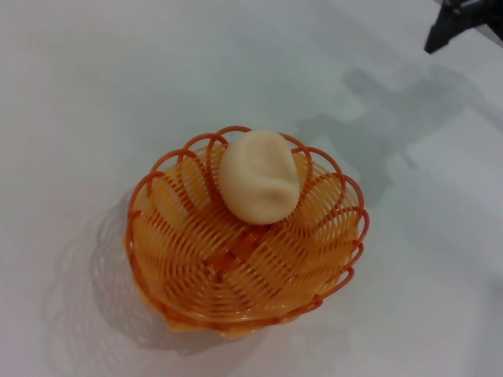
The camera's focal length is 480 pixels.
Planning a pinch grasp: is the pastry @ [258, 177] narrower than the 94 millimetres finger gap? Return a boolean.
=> True
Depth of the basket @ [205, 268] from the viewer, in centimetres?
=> I'd say 28.5 centimetres.
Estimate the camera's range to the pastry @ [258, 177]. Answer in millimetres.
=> About 300 millimetres.
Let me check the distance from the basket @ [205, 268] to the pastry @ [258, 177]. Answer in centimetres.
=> My estimate is 6.5 centimetres.
